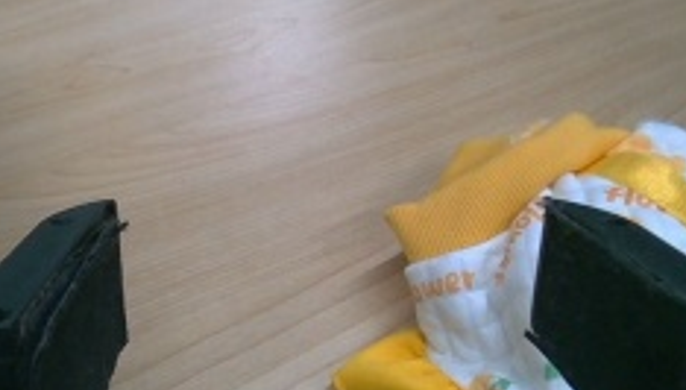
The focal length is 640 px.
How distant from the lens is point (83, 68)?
30.0 centimetres

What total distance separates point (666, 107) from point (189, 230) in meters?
0.25

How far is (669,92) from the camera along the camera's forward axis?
351 mm

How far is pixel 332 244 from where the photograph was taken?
0.826 ft

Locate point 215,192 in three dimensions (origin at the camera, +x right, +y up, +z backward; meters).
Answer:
(-0.053, 0.001, -0.261)

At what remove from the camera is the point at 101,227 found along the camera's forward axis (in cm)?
8.8

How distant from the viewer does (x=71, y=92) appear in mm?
287

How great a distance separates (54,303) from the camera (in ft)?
0.23

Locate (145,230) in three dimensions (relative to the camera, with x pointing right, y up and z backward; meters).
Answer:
(-0.078, -0.014, -0.242)

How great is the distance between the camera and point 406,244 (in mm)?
220

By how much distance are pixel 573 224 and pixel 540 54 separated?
11.27 inches

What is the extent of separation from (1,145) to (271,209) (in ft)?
0.40

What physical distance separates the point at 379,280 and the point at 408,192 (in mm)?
49

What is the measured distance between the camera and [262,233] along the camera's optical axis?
0.821ft

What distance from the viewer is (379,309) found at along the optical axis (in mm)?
235

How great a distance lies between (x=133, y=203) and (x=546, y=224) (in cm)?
18.9

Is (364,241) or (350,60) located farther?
(350,60)

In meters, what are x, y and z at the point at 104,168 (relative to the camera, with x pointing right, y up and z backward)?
(-0.101, 0.011, -0.260)

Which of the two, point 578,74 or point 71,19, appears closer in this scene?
point 71,19

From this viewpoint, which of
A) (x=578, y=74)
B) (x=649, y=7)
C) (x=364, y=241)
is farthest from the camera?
(x=649, y=7)

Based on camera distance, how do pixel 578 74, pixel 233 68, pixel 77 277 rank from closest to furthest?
1. pixel 77 277
2. pixel 233 68
3. pixel 578 74

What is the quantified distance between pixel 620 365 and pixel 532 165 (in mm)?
141

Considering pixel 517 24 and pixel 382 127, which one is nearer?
pixel 382 127
